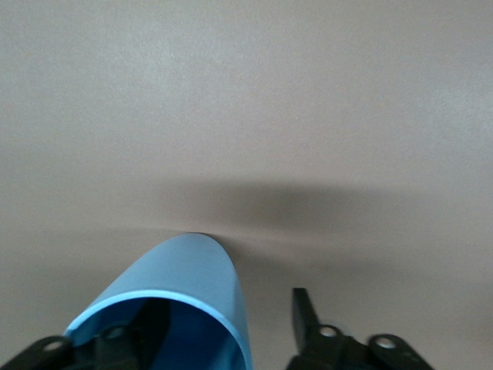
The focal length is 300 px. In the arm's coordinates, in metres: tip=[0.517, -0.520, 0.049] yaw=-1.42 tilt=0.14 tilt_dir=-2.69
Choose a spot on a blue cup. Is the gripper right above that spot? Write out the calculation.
Blue cup: at (189, 271)
Going straight down, the gripper lands at: (231, 255)
Offset right in the picture ≈ -0.018 m
Offset up in the picture ≈ 0.030 m, ignoring height (the point only appears below the landing spot because of the viewpoint)
Picture right, in the arm's axes = (cos(yaw), sin(yaw)) = (cos(-1.42), sin(-1.42)) = (0.150, -0.989)
Picture up, in the arm's axes = (-sin(yaw), cos(yaw)) = (0.989, 0.150)
Move = offset right × picture right + offset up × picture up = -0.018 × (0.150, -0.989) + 0.030 × (0.989, 0.150) = (0.027, 0.022) m
New position = tip + move = (0.517, -0.520) + (0.027, 0.022) = (0.544, -0.498) m
Length of the move = √(0.027² + 0.022²) = 0.035 m
Lined up (within 0.02 m)? 0.035 ≥ 0.02, so no
